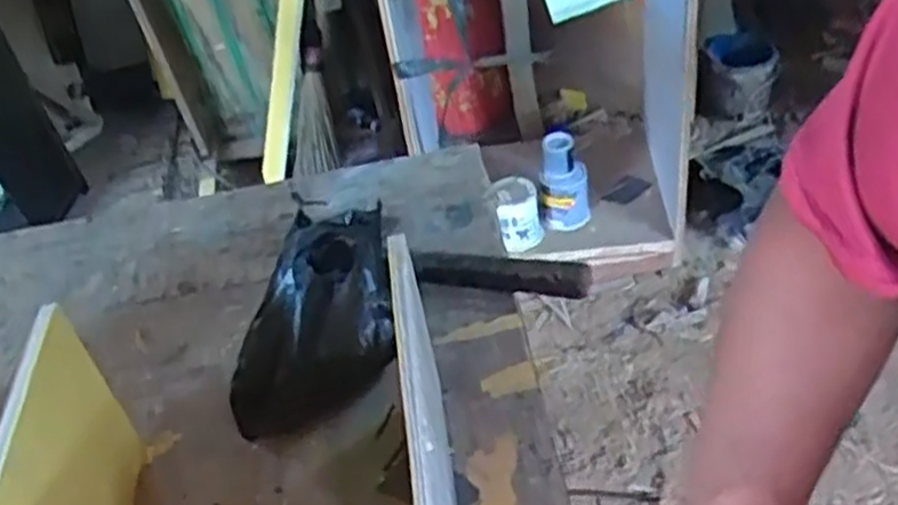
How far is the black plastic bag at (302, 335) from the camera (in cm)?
81.3
